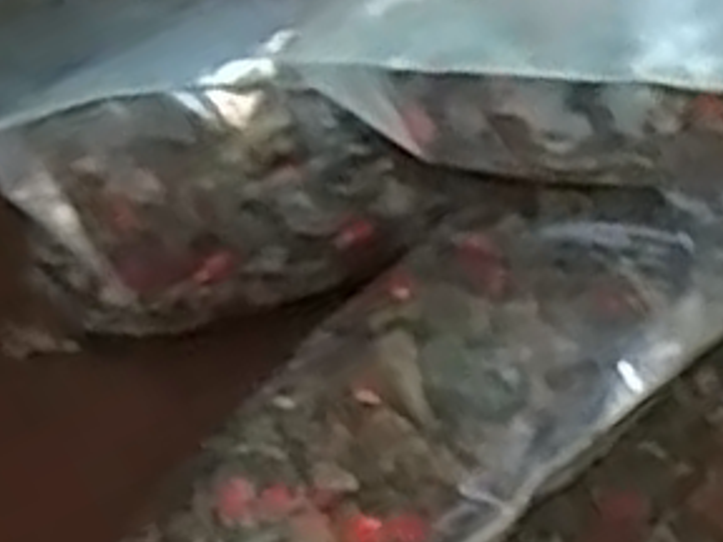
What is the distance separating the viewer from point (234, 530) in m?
0.393

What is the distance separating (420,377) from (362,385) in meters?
0.015

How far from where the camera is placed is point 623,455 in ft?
1.365

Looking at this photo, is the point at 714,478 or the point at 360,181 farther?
the point at 360,181

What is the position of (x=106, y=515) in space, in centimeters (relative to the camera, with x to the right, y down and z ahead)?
(-6.7, 6.5, 43.9)

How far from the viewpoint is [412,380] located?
42.1 cm

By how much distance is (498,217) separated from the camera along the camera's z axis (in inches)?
17.80

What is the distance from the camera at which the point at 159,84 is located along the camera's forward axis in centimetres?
42.5

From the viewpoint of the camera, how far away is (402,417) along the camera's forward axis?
0.413m

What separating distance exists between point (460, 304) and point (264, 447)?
6.3cm

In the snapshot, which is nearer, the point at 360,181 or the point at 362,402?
the point at 362,402

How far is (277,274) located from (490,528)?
0.376 ft

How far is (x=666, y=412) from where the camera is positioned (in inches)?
16.47

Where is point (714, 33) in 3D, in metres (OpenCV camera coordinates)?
(0.092, -0.062, 0.420)

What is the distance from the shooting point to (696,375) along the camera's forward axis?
429 millimetres

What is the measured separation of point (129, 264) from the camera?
1.476 ft

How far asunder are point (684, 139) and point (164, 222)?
0.141m

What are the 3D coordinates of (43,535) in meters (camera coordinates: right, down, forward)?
(-0.083, 0.070, 0.440)

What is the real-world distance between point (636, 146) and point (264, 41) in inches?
4.13

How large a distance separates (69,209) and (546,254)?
0.126m
